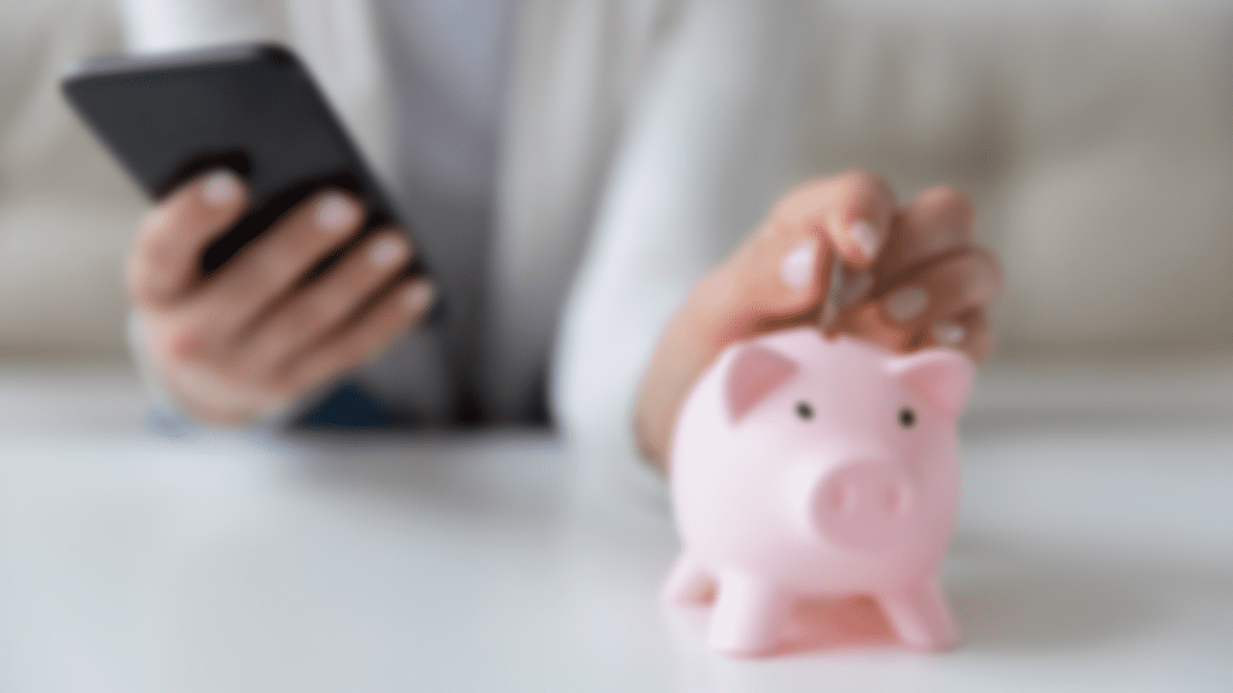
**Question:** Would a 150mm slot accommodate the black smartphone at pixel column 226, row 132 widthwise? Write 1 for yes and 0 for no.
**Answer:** 1

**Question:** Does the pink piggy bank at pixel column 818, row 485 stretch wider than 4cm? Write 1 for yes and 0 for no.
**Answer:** 1

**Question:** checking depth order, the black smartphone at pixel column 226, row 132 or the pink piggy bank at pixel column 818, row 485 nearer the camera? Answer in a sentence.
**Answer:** The black smartphone at pixel column 226, row 132 and the pink piggy bank at pixel column 818, row 485 differ in depth, and the closer of them is the pink piggy bank.

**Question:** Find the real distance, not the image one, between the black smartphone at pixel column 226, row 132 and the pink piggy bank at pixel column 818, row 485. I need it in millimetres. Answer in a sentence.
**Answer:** The distance of the black smartphone at pixel column 226, row 132 from the pink piggy bank at pixel column 818, row 485 is about 249mm.

